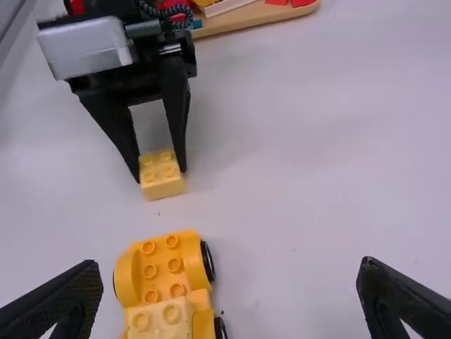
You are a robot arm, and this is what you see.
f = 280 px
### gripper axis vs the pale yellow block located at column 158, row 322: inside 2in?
Nope

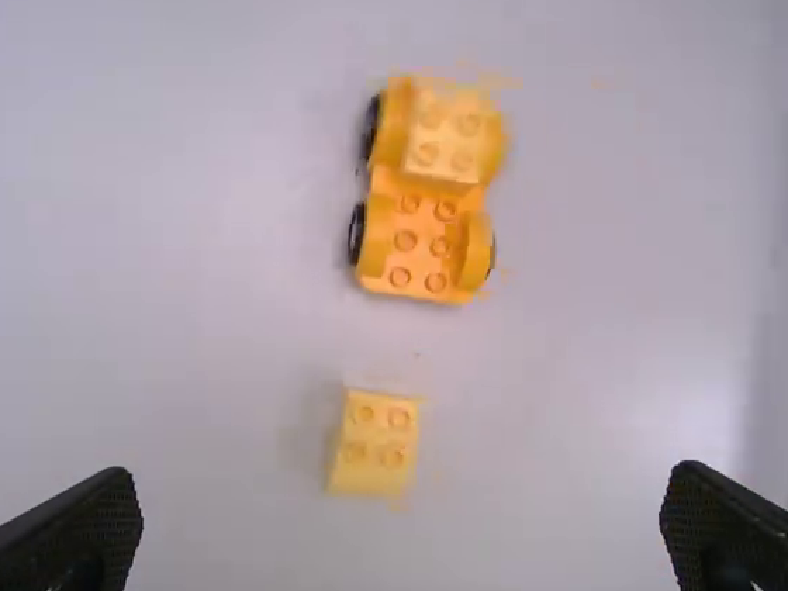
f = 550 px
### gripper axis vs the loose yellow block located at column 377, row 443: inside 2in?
Nope

